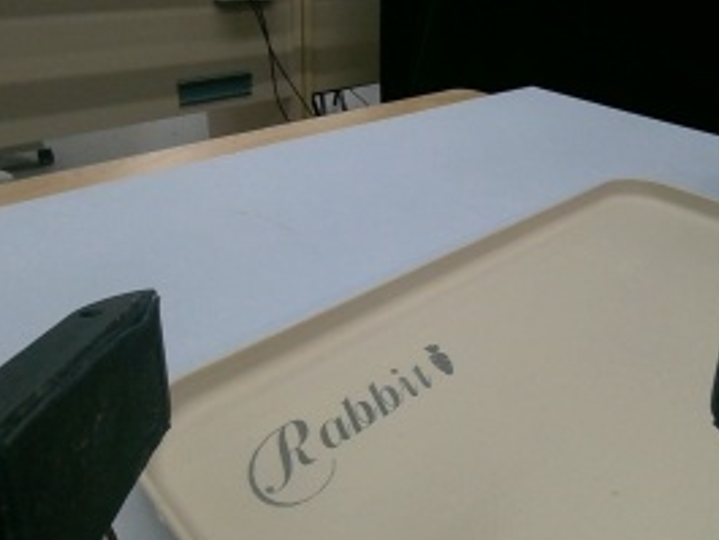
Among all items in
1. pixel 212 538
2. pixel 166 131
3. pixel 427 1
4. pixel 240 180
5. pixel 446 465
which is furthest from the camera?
pixel 166 131

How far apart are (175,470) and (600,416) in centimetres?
15.7

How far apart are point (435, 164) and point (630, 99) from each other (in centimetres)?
70.4

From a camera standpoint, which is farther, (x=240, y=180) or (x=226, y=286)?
(x=240, y=180)

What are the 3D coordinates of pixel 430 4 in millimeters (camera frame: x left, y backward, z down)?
(-163, -1354, -612)

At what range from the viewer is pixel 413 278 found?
291mm

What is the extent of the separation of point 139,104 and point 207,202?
1.130m

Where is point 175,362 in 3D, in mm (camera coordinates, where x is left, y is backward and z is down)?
(77, -248, 39)

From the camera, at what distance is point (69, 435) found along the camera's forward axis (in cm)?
6.7

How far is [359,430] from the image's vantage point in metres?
0.215

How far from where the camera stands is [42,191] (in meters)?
0.439

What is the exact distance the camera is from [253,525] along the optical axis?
180mm

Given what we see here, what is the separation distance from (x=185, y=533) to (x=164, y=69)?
138.6cm

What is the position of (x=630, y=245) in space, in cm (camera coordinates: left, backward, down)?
(-16.2, -34.6, -1.5)

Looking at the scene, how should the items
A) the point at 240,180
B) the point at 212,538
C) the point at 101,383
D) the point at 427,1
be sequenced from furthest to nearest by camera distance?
the point at 427,1, the point at 240,180, the point at 212,538, the point at 101,383

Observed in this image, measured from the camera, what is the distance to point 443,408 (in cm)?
22.5

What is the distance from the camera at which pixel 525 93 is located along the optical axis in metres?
0.657

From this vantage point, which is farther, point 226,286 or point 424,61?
point 424,61

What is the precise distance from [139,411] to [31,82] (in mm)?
1362

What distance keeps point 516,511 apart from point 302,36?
1.538m

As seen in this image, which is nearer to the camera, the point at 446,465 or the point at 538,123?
the point at 446,465

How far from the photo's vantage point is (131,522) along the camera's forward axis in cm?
18.1

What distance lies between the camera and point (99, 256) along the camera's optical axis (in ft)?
1.056
